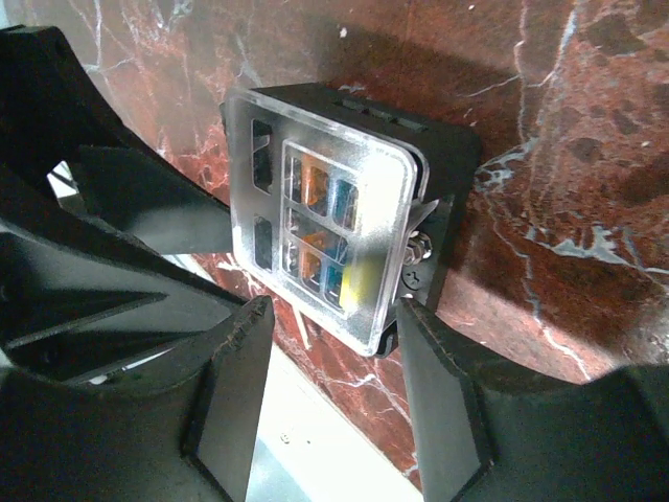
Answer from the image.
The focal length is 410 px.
Operator: how far away is the lid at pixel [329, 225] from the camera in this shot
Robot: 0.148 m
Operator: Which direction and how far sideways to align the fingertips with the lid at pixel [329, 225]?
Robot: right by 0.003 m
